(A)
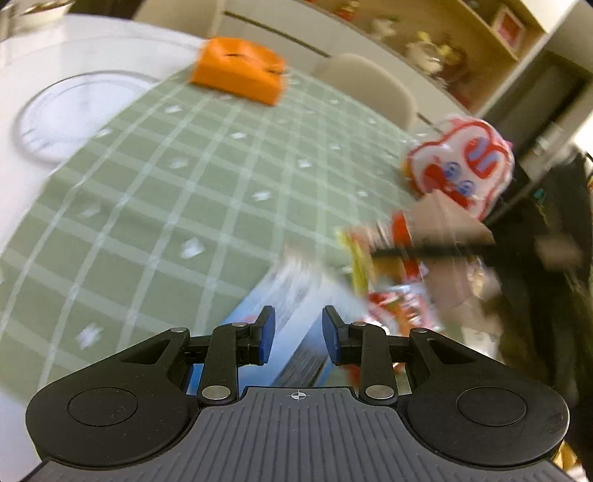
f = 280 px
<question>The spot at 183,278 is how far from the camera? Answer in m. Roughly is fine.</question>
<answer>Approximately 0.20 metres.</answer>
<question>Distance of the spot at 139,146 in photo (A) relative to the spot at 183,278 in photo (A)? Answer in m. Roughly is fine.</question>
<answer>Approximately 0.16 metres.</answer>
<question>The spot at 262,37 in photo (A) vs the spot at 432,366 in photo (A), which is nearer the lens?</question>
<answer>The spot at 432,366 in photo (A).</answer>
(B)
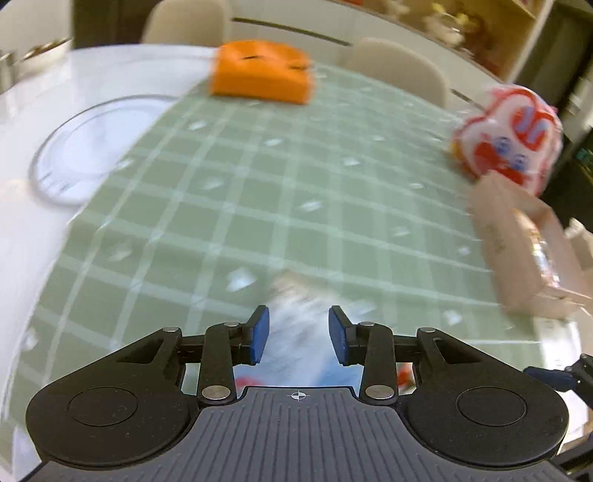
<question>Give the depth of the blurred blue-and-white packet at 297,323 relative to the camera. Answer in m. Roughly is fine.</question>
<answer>Approximately 0.19 metres.</answer>
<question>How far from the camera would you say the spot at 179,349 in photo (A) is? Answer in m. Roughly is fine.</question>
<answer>Approximately 0.08 metres.</answer>
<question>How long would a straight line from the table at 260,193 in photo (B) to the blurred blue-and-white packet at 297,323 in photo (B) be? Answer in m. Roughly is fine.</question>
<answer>Approximately 0.13 metres.</answer>
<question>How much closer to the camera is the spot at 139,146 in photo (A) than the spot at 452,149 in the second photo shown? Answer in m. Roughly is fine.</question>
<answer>0.17 metres.</answer>
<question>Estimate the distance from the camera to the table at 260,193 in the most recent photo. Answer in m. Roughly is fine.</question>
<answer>Approximately 0.26 metres.</answer>
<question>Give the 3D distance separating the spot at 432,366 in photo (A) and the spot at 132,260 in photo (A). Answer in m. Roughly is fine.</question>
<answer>Approximately 0.21 metres.</answer>
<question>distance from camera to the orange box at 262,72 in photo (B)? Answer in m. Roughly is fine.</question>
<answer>Approximately 0.34 metres.</answer>
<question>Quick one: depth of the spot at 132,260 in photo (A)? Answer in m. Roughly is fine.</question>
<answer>Approximately 0.19 metres.</answer>
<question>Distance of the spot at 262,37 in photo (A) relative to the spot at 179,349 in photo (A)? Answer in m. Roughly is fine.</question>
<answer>Approximately 1.39 metres.</answer>
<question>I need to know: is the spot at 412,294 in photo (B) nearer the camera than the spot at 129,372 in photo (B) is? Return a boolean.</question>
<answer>False</answer>
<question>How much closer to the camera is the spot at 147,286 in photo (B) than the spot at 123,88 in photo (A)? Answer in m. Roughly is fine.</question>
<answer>0.11 metres.</answer>
